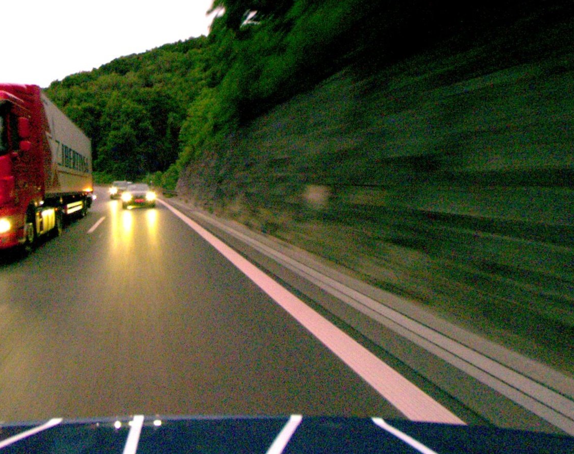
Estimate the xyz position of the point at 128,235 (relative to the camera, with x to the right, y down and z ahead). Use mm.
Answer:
(-4616, 323, 13152)

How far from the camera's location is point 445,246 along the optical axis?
593 cm

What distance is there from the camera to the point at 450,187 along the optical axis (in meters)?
6.27

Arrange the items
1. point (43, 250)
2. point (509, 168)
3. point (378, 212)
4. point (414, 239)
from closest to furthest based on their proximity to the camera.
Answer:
point (509, 168), point (414, 239), point (378, 212), point (43, 250)

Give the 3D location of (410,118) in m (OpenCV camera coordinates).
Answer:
(1.66, -1.61, 7.54)

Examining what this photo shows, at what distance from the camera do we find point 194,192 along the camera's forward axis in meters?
28.0

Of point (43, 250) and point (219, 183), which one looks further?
point (219, 183)

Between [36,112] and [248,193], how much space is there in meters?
7.20

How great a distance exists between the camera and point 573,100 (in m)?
5.10

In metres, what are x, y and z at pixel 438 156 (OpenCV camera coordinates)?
(1.74, -0.90, 6.60)

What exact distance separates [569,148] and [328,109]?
6.38 m

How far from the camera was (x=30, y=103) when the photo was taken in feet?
31.0

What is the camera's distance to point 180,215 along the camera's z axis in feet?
65.5

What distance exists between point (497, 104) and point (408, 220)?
1678mm

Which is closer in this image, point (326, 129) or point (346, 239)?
point (346, 239)

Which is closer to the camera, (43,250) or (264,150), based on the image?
(43,250)

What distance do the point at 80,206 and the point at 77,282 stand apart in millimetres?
11380

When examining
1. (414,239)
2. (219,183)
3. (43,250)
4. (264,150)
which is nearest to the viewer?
(414,239)

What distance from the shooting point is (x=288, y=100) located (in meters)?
14.6

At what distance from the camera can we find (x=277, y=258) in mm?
9801

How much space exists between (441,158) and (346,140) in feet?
9.85

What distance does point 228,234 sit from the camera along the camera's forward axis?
1361cm

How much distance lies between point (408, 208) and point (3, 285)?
6.17m
